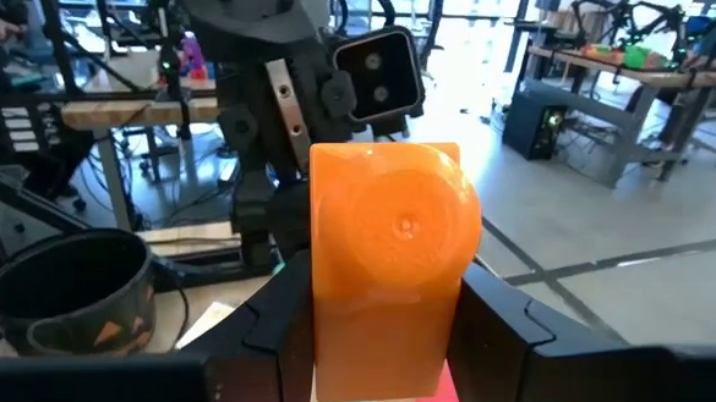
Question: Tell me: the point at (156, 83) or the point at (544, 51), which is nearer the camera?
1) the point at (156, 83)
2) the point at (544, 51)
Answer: 1

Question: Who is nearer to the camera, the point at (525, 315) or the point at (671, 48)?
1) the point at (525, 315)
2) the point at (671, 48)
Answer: 1

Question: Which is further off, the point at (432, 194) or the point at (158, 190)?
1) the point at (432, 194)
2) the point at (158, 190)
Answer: 2

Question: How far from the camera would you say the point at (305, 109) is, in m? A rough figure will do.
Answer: 0.2 m.

